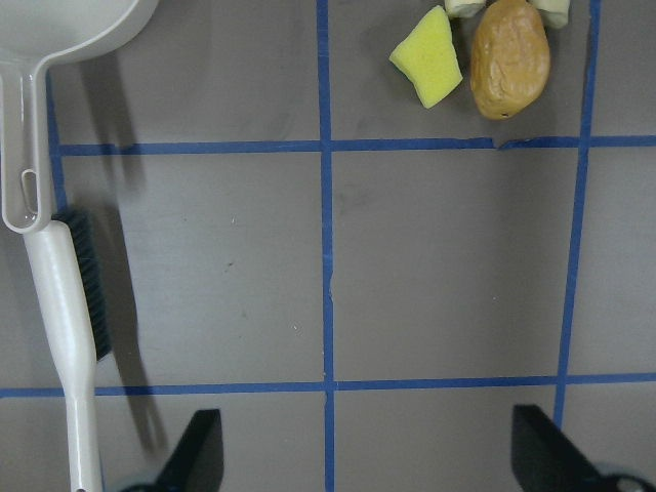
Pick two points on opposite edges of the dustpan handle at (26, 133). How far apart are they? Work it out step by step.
Actual span ≈ 12.6 cm
Edges: (26, 67), (26, 232)
Apparent span = 232 − 67 = 165 px
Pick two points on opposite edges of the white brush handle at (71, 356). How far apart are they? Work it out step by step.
Actual span ≈ 3.4 cm
Edges: (54, 360), (94, 353)
Apparent span = √((94 − 54)² + (360 − 353)²) = 41 px
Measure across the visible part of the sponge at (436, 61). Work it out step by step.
Actual span ≈ 5.6 cm
Edges: (413, 30), (455, 86)
Apparent span = √((455 − 413)² + (86 − 30)²) = 70 px
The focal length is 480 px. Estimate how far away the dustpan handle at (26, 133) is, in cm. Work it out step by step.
Depth = focal length × actual span ÷ apparent span = 480 × 12.6 ÷ 165 = 36.7 cm
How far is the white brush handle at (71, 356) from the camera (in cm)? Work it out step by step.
Depth = focal length × actual span ÷ apparent span = 480 × 3.4 ÷ 41 = 39.8 cm
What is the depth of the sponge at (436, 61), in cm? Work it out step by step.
Depth = focal length × actual span ÷ apparent span = 480 × 5.6 ÷ 70 = 38.4 cm
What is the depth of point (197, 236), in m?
0.444
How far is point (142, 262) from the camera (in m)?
0.448
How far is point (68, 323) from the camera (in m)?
0.398
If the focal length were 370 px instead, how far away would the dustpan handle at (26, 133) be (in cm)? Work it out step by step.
Depth = focal length × actual span ÷ apparent span = 370 × 12.6 ÷ 165 = 28.3 cm
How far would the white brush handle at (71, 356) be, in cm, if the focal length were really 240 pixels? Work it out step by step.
Depth = focal length × actual span ÷ apparent span = 240 × 3.4 ÷ 41 = 19.9 cm
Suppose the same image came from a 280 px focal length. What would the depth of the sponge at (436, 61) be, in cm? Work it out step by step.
Depth = focal length × actual span ÷ apparent span = 280 × 5.6 ÷ 70 = 22.4 cm
